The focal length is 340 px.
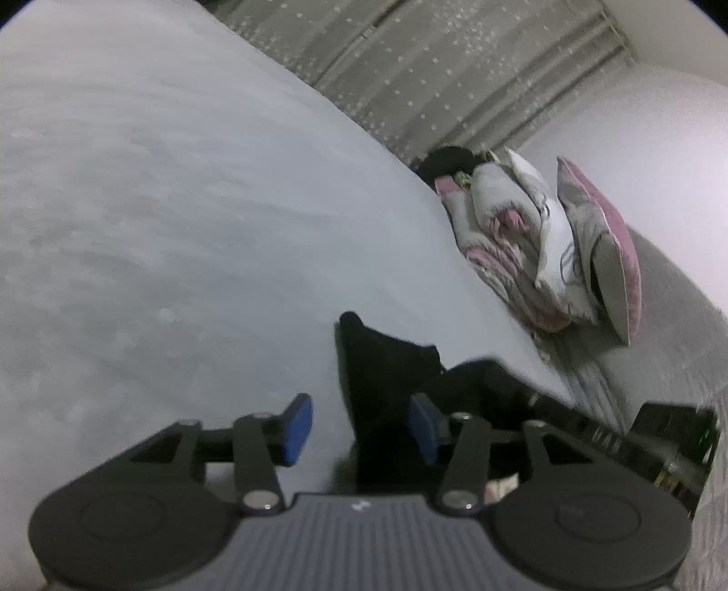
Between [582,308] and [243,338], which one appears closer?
[243,338]

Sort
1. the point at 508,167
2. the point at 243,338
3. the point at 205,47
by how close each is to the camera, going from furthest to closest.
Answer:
the point at 508,167 → the point at 205,47 → the point at 243,338

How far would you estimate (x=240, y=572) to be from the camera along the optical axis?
0.041m

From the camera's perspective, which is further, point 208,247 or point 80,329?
point 208,247

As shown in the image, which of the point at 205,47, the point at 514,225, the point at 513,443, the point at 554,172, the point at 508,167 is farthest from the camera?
the point at 554,172

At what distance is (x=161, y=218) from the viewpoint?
0.662ft

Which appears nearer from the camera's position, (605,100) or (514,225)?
(514,225)

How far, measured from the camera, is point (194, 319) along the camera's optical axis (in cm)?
18.1

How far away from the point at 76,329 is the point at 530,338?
1.075 metres

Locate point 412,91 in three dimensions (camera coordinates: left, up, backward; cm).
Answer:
(-33.4, 150.1, -184.4)

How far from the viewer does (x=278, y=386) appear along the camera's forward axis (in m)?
0.199

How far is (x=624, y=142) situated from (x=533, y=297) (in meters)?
1.520

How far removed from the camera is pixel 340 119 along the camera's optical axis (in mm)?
963

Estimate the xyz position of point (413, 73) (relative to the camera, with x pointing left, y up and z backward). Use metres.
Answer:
(-0.336, 1.602, -1.759)

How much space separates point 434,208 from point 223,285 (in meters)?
0.986

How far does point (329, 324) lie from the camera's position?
27.6 centimetres

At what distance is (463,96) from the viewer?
6.053 ft

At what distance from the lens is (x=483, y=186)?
41.51 inches

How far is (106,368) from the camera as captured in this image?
124mm

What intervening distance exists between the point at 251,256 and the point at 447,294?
1.294 ft

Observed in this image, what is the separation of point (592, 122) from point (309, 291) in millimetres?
2534

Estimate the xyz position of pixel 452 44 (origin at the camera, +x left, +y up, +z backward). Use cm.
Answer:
(-58.5, 178.8, -160.0)

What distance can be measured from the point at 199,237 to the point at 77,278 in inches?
4.00
